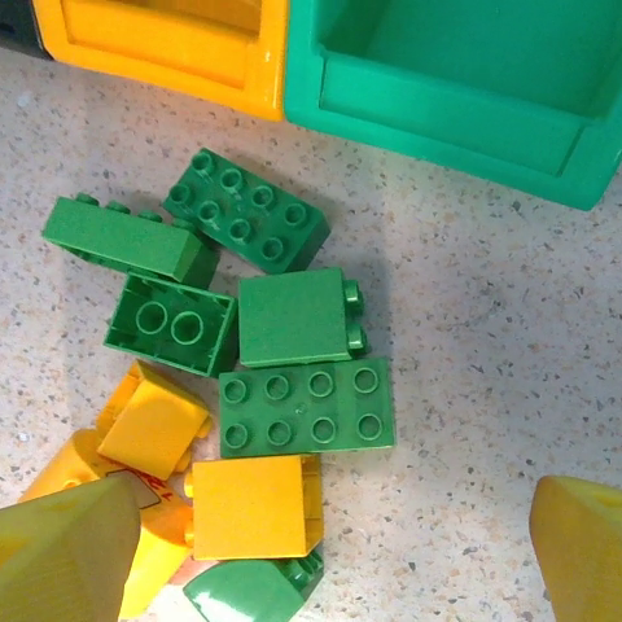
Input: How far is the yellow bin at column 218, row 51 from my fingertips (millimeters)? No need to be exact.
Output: 179 mm.
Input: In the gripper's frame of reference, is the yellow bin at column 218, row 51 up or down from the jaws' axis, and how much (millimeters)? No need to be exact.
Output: 78 mm up.
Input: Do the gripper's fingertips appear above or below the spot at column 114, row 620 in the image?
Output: Above.
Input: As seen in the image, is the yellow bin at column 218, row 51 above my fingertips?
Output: Yes.
